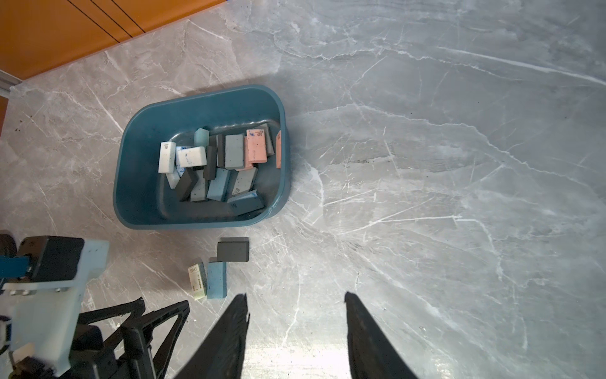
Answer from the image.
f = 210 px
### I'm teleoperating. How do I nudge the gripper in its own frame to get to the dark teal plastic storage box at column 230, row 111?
Left: 9.9 centimeters, up: 3.9 centimeters, forward: 25.9 centimeters.

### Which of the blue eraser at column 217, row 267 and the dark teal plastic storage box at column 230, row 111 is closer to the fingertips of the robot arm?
The blue eraser.

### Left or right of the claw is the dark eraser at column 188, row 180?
Left.

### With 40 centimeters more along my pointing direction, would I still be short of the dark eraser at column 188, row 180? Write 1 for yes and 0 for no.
0

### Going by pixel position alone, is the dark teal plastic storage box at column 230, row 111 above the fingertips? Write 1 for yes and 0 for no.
1.

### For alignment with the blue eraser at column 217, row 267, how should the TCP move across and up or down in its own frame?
Left: 11.0 centimeters, down: 13.7 centimeters.

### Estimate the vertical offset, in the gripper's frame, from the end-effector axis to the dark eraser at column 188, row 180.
Down: 4.5 centimeters.

